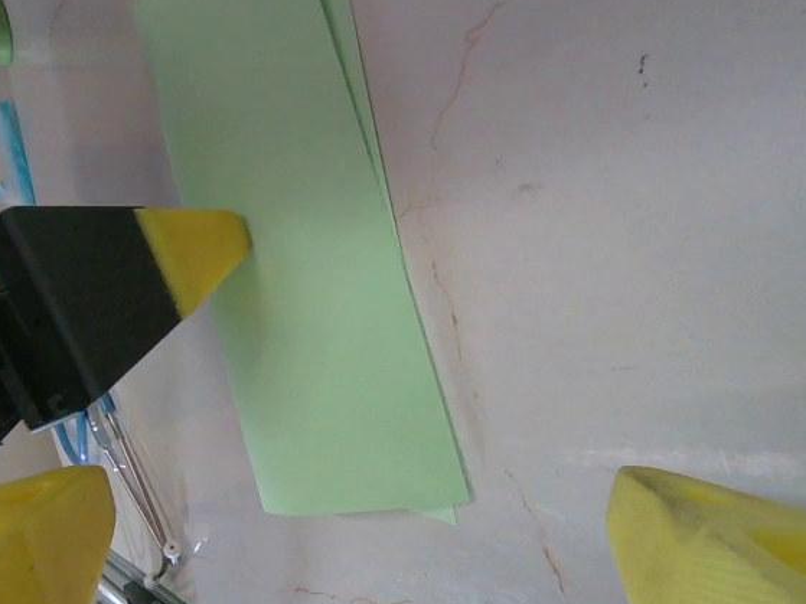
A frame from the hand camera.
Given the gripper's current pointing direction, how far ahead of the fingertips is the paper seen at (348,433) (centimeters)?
10.3

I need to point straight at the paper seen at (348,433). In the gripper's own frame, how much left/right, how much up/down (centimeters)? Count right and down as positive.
(-0.4, 7.5)

